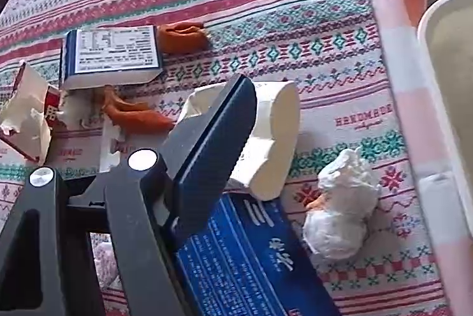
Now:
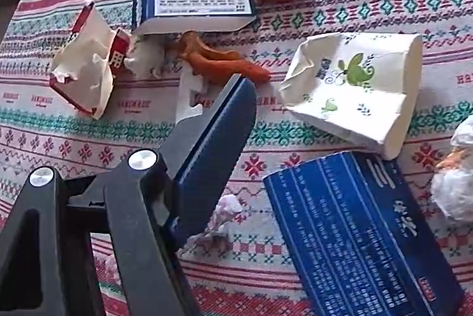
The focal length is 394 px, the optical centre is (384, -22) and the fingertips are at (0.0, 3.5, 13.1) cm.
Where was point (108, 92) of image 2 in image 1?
[47, 142]
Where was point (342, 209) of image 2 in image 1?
[220, 245]
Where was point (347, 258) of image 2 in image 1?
[228, 288]
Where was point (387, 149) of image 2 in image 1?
[255, 192]
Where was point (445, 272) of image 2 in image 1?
[329, 305]
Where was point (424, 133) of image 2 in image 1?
[304, 174]
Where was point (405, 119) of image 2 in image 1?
[280, 162]
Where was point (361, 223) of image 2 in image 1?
[236, 258]
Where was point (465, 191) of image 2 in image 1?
[329, 231]
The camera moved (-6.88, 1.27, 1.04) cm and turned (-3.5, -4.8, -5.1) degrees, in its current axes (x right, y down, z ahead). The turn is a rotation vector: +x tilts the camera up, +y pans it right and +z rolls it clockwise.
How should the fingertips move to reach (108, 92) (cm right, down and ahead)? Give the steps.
In image 1: (47, 142)
Lens distortion: too large to triangulate
Depth by eye ~ 25.7 cm
Right of the camera ~ -22.9 cm
Down from the camera ~ 9.4 cm
From the fingertips = (right, down, depth) - fingertips = (-22.9, 9.4, 25.7) - (0.0, 3.5, 13.1) = (-22.9, 5.9, 12.6) cm
Between the fingers? no
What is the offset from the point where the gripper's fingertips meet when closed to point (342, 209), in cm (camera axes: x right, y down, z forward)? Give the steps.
In image 1: (220, 245)
Lens distortion: too large to triangulate
Depth by eye ~ 17.8 cm
Right of the camera ~ -2.2 cm
Down from the camera ~ 12.0 cm
From the fingertips = (right, down, depth) - fingertips = (-2.2, 12.0, 17.8) - (0.0, 3.5, 13.1) = (-2.2, 8.5, 4.7) cm
Between the fingers? no
